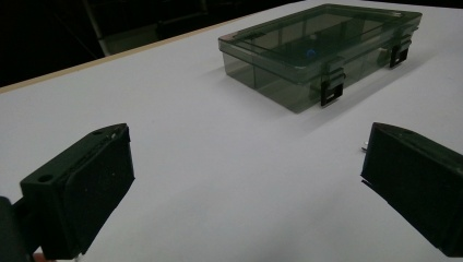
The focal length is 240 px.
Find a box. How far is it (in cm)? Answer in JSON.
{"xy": [304, 64], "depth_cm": 20.0}
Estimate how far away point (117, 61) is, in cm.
39.2
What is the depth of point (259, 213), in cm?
14.9
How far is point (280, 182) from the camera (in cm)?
16.6
